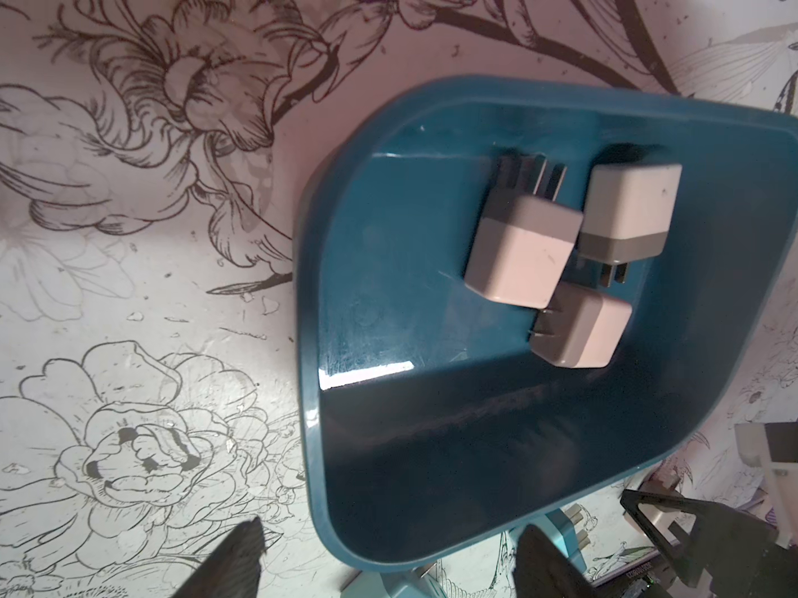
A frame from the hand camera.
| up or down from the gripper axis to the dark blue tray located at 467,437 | down |
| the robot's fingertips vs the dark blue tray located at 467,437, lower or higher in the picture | lower |
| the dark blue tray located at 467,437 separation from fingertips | 12.6 centimetres |
